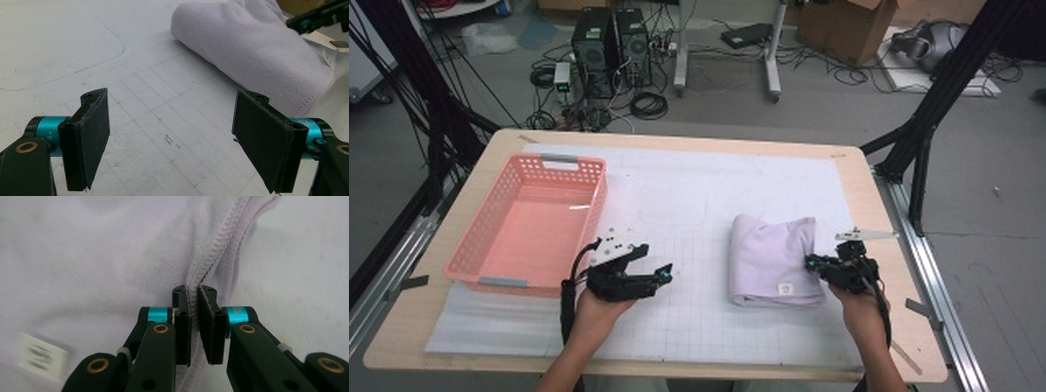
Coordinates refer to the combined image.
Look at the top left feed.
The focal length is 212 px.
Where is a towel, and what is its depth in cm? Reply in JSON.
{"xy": [257, 45], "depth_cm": 21.3}
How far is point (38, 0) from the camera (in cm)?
30.3
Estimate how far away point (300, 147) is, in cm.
6.8
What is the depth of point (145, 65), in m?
0.24
